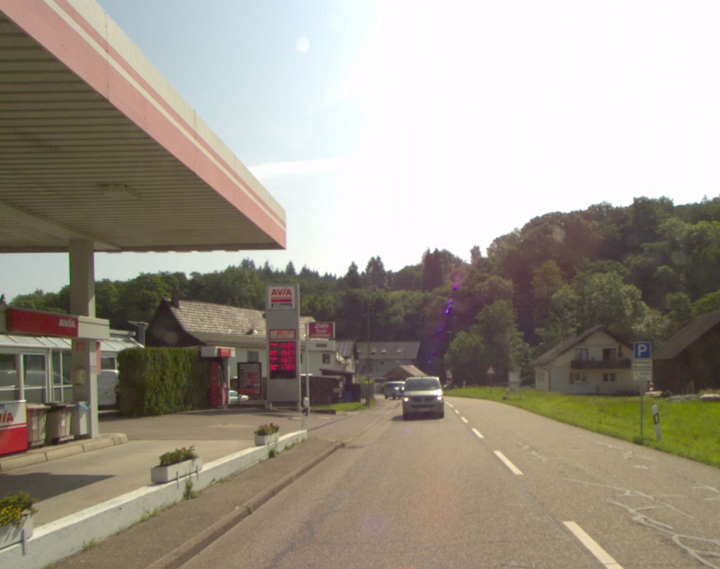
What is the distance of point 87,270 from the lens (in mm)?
12195

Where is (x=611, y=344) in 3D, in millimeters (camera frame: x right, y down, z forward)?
(28592, 6546, 54886)

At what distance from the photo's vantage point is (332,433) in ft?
54.3

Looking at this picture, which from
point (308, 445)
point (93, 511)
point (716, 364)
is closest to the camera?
point (93, 511)

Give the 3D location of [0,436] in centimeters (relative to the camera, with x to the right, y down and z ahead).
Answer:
(-607, 265, 928)

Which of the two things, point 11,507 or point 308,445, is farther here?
point 308,445

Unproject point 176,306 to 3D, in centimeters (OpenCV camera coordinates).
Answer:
(-1620, 228, 4939)

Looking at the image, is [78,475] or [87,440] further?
[87,440]

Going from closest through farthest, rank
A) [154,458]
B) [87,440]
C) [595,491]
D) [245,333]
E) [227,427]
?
1. [595,491]
2. [154,458]
3. [87,440]
4. [227,427]
5. [245,333]

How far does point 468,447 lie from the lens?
14.1 m

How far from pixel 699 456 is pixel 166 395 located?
18296mm

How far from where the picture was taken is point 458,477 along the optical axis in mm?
9365

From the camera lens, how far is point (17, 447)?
9.57 metres

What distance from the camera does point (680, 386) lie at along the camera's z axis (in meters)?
38.8

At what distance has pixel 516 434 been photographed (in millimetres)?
17392

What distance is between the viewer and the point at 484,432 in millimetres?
18660

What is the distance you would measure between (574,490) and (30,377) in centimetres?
2046

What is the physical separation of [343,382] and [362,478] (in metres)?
29.2

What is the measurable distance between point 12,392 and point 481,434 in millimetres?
16081

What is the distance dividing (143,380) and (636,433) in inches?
738

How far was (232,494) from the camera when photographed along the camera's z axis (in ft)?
23.9

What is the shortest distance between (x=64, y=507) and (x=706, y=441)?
15842 millimetres
